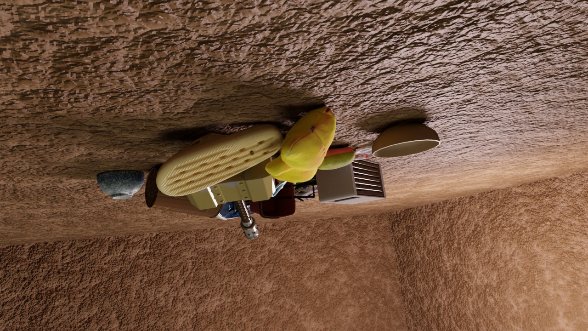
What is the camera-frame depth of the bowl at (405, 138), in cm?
96.2
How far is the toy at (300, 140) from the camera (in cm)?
80.4
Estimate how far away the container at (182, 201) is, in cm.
107.6
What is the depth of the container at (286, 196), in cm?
121.3
